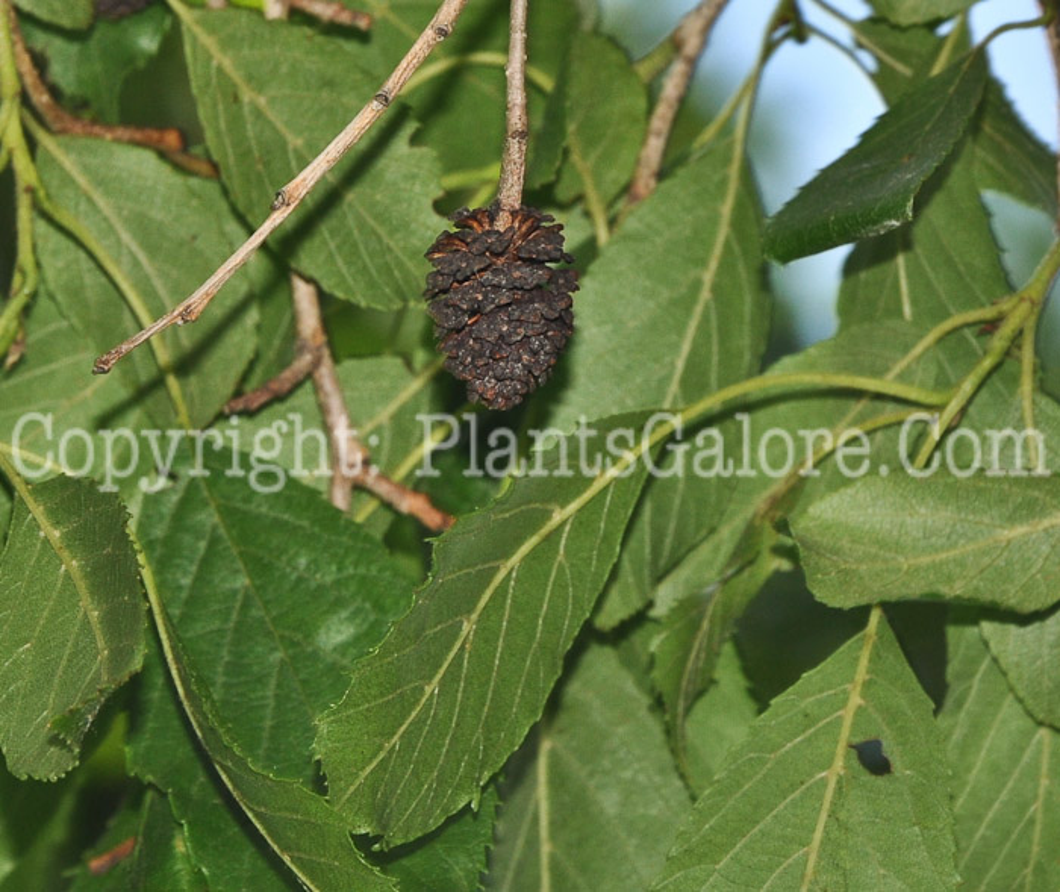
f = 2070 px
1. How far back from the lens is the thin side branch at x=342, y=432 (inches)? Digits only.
8.7
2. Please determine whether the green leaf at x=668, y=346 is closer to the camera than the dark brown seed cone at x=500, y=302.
no
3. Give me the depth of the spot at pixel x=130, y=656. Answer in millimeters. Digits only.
178
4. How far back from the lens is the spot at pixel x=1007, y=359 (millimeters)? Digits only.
206
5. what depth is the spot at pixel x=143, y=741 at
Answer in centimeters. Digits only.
19.7
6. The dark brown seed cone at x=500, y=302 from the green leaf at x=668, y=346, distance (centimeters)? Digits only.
3.8
